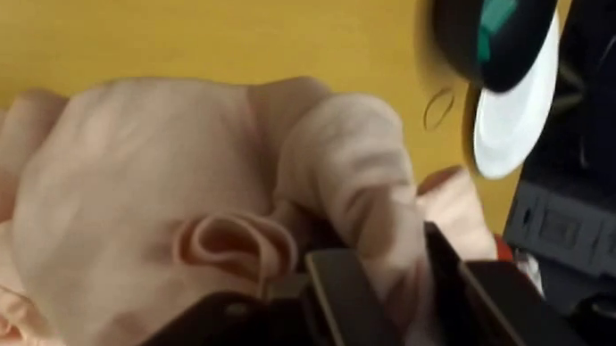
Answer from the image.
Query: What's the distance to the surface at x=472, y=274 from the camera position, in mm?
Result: 136 millimetres
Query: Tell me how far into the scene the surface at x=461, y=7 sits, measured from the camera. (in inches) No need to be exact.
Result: 26 inches
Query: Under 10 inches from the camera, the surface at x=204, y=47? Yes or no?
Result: no
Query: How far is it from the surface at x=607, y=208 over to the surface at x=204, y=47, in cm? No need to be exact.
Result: 206 centimetres
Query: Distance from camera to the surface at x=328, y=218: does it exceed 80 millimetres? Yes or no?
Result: yes
